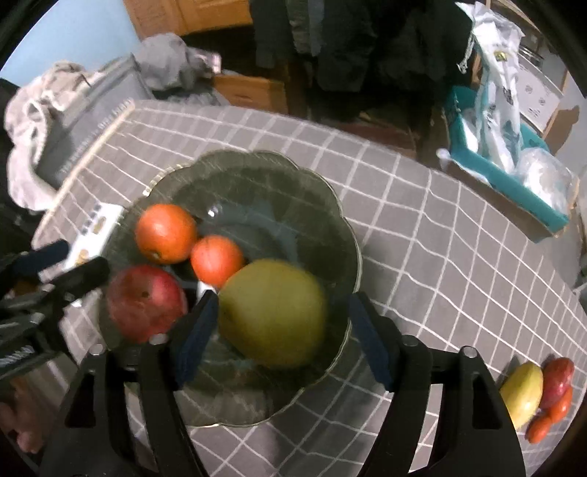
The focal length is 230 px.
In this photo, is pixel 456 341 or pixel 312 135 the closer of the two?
pixel 456 341

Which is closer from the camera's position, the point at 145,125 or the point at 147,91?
the point at 145,125

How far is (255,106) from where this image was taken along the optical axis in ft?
2.368

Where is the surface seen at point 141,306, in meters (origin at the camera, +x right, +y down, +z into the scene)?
(-0.110, 0.053, 0.144)

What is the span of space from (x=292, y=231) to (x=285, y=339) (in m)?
0.109

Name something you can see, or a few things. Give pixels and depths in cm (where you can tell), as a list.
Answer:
- dark glass bowl [257, 173]
- small tangerine [217, 260]: 17.9 cm
- green pear [273, 312]: 11.6 cm
- checked counter [440, 239]: 17.5 cm

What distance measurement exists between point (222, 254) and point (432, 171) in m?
0.232

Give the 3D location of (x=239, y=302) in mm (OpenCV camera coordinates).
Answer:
(-25, 36, 122)

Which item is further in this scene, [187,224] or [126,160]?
[126,160]

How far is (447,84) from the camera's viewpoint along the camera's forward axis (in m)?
0.296

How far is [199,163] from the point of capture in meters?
0.228

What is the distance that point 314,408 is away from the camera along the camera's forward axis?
0.130 metres

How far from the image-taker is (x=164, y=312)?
0.152 metres

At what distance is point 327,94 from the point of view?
602 millimetres

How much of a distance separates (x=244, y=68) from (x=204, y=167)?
2.351 feet

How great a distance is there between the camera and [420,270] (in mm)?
166

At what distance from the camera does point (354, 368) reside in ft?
0.464

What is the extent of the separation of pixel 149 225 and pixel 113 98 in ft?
1.356
